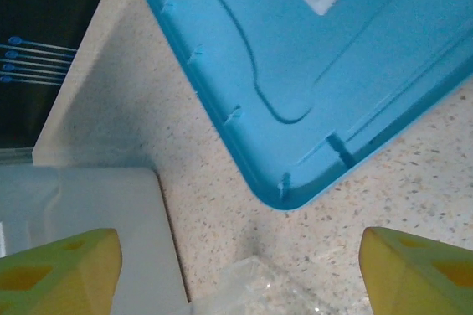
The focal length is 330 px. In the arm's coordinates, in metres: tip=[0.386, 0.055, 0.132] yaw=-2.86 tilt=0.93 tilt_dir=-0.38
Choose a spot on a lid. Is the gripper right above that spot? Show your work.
Lid: at (316, 33)
Spot straight below the gripper: (401, 195)
Gap right in the picture ≈ -0.045 m
Gap up in the picture ≈ 0.097 m
Picture right, in the arm's axes = (cos(yaw), sin(yaw)) = (cos(-2.86), sin(-2.86)) = (-0.961, -0.278)
Picture up, in the arm's axes = (-sin(yaw), cos(yaw)) = (0.278, -0.961)
Move = gap right * picture right + gap up * picture up = -0.045 * (-0.961, -0.278) + 0.097 * (0.278, -0.961) = (0.070, -0.081) m
Target = tip + move = (0.386, 0.055) + (0.070, -0.081) = (0.456, -0.026) m
Distance to move = sqrt(0.070^2 + (-0.081)^2) = 0.107 m
Lined up (within 0.02 m)? 0.107 >= 0.02, so no
